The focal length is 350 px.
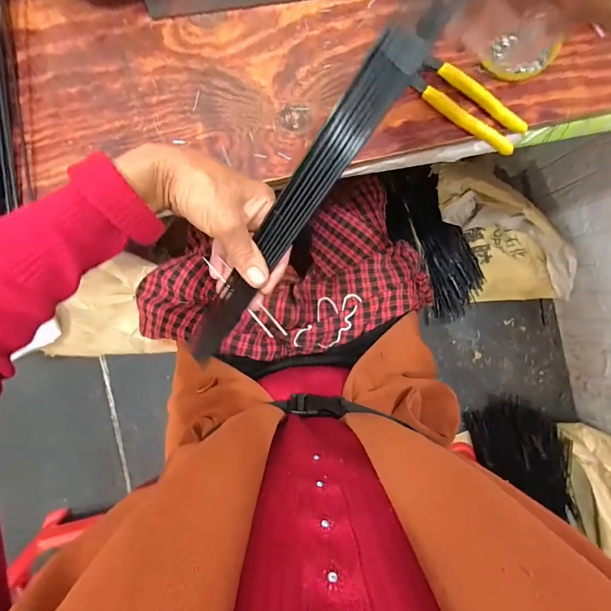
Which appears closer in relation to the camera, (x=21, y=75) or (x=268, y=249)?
(x=268, y=249)

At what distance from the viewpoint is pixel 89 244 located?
0.251 metres

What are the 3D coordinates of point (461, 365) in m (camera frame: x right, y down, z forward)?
(0.499, 0.190, 1.124)

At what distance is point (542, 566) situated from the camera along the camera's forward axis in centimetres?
13.8

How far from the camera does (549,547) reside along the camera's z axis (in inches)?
5.68

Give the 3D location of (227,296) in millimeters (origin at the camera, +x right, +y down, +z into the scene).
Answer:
(-72, -9, 326)

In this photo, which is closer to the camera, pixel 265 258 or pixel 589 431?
pixel 265 258

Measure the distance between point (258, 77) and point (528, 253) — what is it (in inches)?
38.98

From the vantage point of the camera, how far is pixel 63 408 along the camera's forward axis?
41.47 inches

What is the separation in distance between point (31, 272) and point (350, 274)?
0.379m

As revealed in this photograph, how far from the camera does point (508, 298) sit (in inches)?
42.96

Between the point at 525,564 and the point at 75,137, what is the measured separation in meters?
0.482

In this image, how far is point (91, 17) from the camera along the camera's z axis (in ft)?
1.189

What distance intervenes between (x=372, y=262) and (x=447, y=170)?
2.072 feet

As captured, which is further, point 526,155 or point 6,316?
point 526,155

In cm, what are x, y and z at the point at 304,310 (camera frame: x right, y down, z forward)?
(-0.2, 0.8, 52.7)

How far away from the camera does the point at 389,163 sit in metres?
0.389

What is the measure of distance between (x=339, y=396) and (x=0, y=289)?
0.301m

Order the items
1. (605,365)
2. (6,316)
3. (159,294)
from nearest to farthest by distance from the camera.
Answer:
(6,316) < (159,294) < (605,365)

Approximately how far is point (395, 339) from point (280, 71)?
13.91 inches

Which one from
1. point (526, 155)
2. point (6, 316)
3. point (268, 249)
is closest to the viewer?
point (6, 316)

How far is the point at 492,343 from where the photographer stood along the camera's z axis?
1132 mm

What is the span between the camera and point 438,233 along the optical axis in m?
1.080
